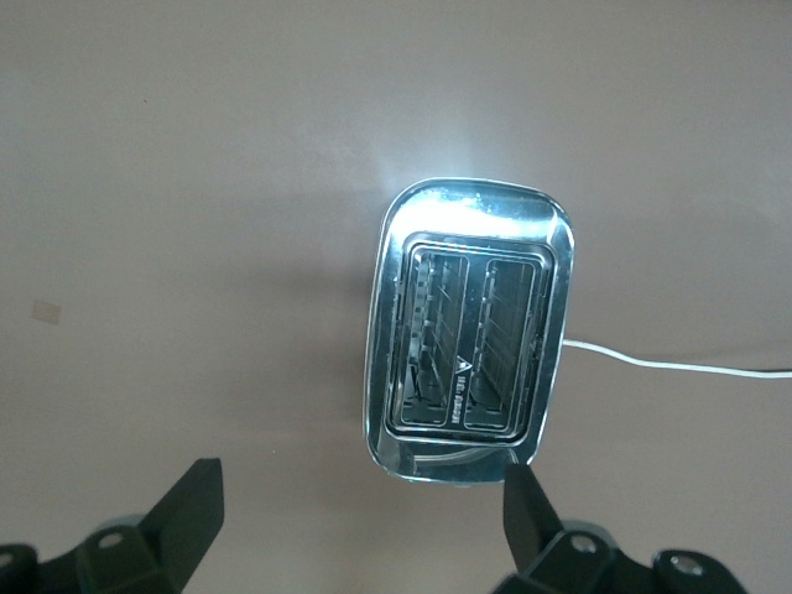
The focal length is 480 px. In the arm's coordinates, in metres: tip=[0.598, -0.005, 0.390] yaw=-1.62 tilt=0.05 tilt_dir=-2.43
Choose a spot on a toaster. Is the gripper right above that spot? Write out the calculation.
Toaster: pixel (468, 342)
Where the gripper would land: (372, 331)
Offset right in the picture ≈ 0.077 m
Offset up in the picture ≈ -0.009 m
Picture right, in the arm's axes = (cos(yaw), sin(yaw)) = (cos(-1.62), sin(-1.62)) = (-0.049, -0.999)
Picture up, in the arm's axes = (-sin(yaw), cos(yaw)) = (0.999, -0.049)
Move = offset right * picture right + offset up * picture up = 0.077 * (-0.049, -0.999) + (-0.009) * (0.999, -0.049) = (-0.013, -0.076) m
New position = tip + move = (0.598, -0.005) + (-0.013, -0.076) = (0.585, -0.081) m
Distance to move = sqrt((-0.013)^2 + (-0.076)^2) = 0.077 m
Lined up (within 0.02 m)? 0.077 >= 0.02, so no
